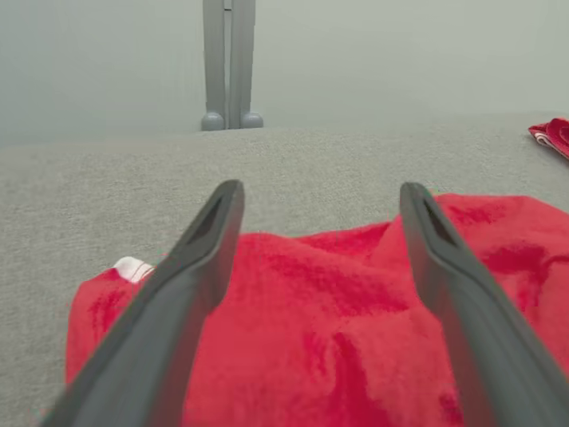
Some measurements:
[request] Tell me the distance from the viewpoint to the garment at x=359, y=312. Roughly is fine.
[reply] 8 inches
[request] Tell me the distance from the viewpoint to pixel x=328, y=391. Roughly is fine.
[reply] 7 inches
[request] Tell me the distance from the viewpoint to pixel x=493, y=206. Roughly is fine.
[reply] 9 inches
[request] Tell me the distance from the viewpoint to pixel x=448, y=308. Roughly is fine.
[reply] 3 inches
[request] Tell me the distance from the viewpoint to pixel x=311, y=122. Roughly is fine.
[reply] 30 inches
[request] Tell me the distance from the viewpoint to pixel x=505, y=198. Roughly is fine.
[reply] 9 inches
